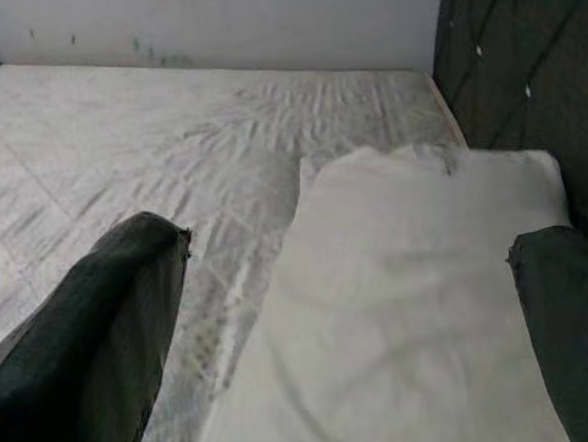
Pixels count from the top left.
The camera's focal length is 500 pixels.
How far away does the spot at pixel (503, 423) sit from the point where this was shot in cm? Use a full sentence.
Relative to the camera, the spot at pixel (503, 423) sits at a depth of 27 cm.
Which one's further back, the pillow at (408, 333) or the spot at pixel (581, 337)? Use a full sentence.
Out of the pillow at (408, 333) and the spot at pixel (581, 337), the one further from the camera is the pillow at (408, 333).
What's the z-distance of the spot at pixel (571, 54) from the camera in cm? Use a full sentence.
The camera sees the spot at pixel (571, 54) at a depth of 53 cm.
Between the spot at pixel (547, 75) and the spot at pixel (466, 277), which is further from where the shot was taken? Use a full sentence.
Between the spot at pixel (466, 277) and the spot at pixel (547, 75), the greater distance from the camera belongs to the spot at pixel (547, 75).
